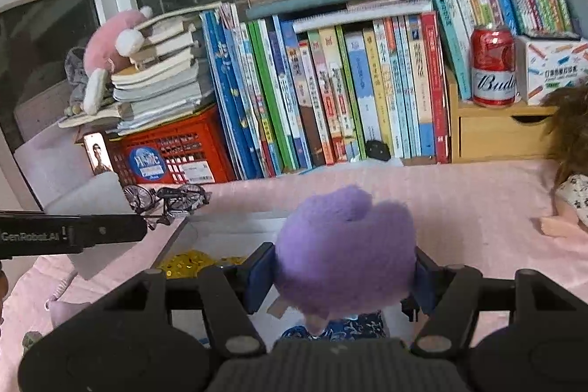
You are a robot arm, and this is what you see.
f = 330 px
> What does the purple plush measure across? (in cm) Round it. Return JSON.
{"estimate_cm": 6}
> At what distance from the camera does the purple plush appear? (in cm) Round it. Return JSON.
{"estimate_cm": 12}
